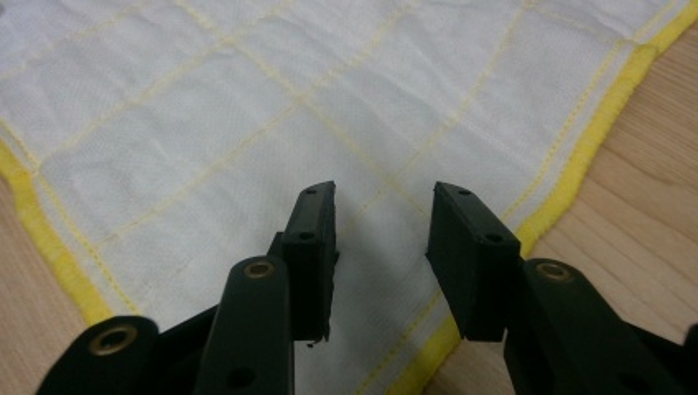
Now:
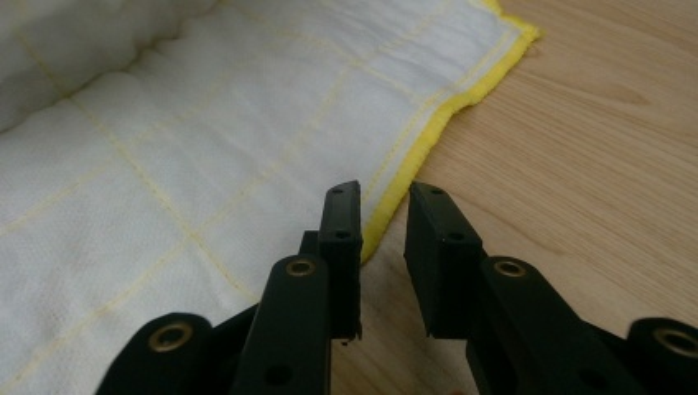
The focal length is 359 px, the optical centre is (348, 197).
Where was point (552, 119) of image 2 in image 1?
[666, 59]
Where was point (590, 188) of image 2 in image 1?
out of view
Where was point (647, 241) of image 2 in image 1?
out of view
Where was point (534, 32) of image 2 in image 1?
out of view
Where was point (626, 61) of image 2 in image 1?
out of view
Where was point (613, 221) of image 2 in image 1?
out of view
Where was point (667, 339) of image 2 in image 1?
on the gripper
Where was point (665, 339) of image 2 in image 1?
on the gripper
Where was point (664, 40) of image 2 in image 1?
out of view
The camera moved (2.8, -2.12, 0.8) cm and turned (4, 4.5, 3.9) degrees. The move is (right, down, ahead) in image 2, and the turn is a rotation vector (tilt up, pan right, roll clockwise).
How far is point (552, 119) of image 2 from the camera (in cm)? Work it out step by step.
In image 1: (666, 59)
Lens distortion: small
With the camera's turn undone = (666, 59) rotated by (-4, -4.5, -3.9) degrees = (604, 76)
Shift in x = 604 - 552 = 52 px
Pixels from centre = 604 - 348 = 256 px
Depth = (focal length · move right - pixels from centre · move ahead) / shift = (359 · 2.8 - 256 · 0.8) / 52 = (1005.2 - 204.8) / 52 = 800.4 / 52 = 15.4 cm
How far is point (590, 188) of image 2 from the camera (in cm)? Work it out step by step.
In image 1: out of view, so can't triangulate
Depth by eye ≈ 13.5 cm
